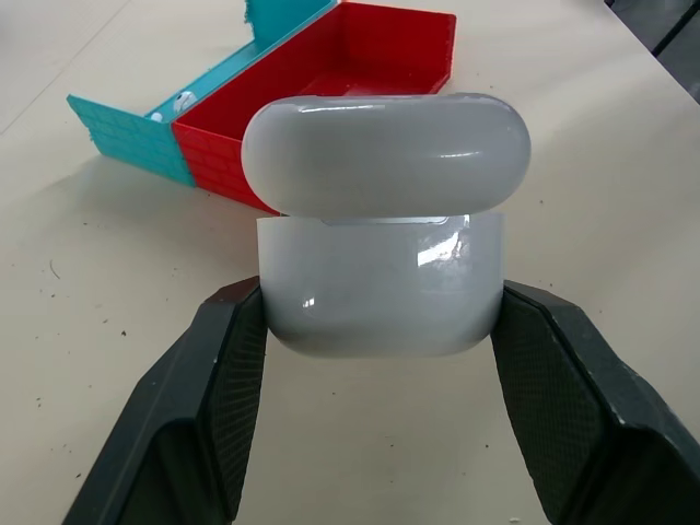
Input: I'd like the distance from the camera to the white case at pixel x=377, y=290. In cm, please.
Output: 8.2 cm
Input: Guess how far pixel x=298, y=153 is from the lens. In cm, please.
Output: 7.4 cm
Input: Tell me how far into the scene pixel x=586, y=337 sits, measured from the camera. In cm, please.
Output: 6.8 cm
